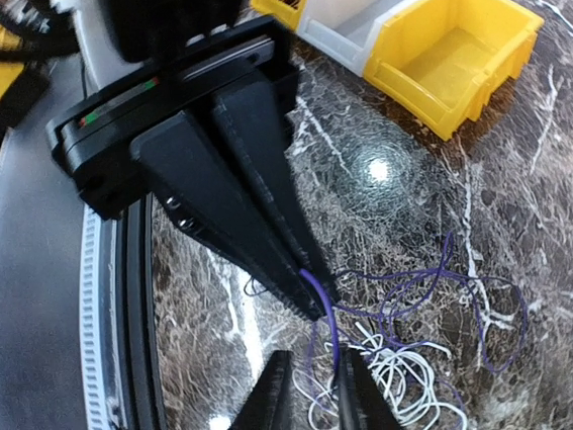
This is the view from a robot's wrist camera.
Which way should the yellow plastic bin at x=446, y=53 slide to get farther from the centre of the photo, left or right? right
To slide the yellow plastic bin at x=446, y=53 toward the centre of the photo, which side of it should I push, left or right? right
